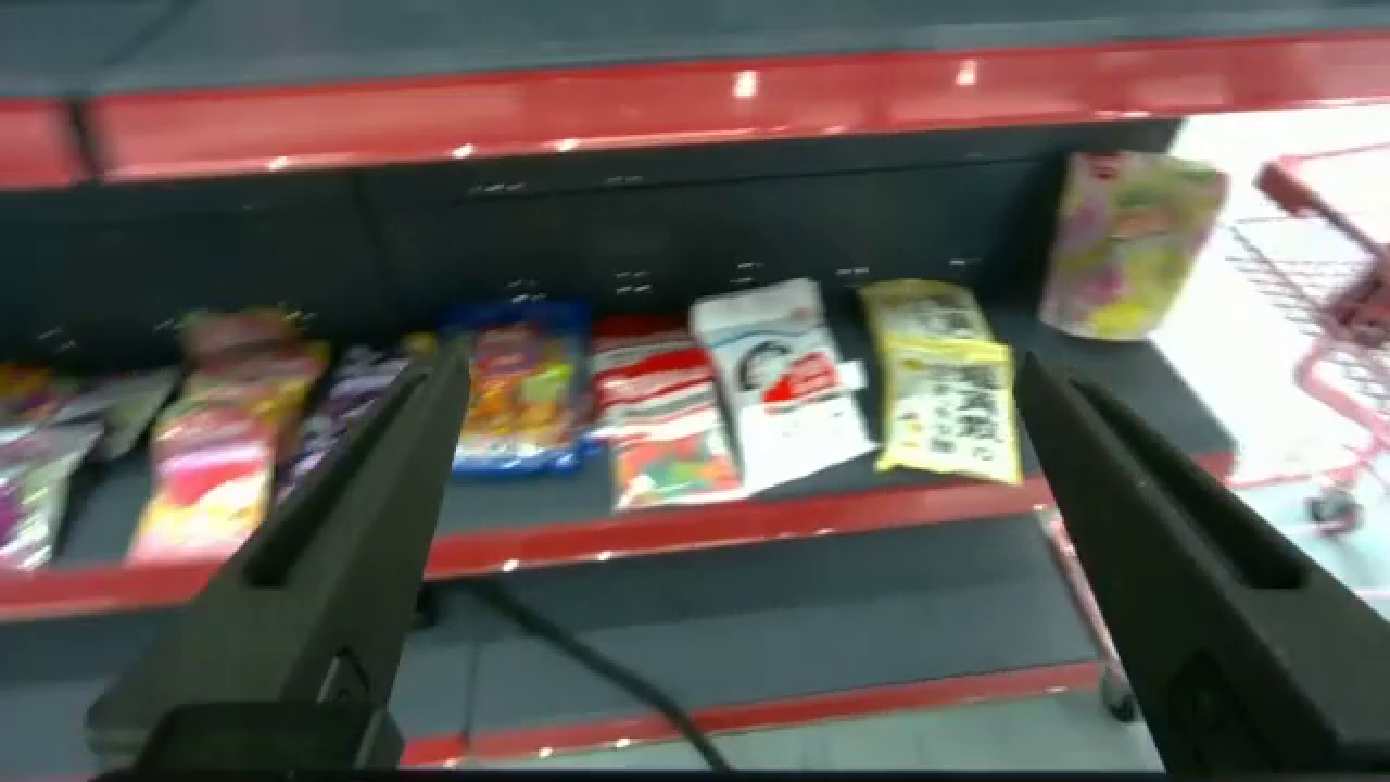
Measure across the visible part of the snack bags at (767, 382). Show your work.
Real size ≈ 12.3 cm
Edges: (725, 397), (836, 360)
Apparent size = √((836 - 725)² + (397 - 360)²) = 117 px
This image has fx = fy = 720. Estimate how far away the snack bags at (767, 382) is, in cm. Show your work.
Distance = focal length · real size / apparent size = 720 · 12.3 / 117 = 75.7 cm
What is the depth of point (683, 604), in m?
1.03
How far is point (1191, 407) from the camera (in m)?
0.77
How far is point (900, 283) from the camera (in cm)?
87.2
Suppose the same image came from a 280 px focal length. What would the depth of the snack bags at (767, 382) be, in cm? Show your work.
Distance = focal length · real size / apparent size = 280 · 12.3 / 117 = 29.4 cm
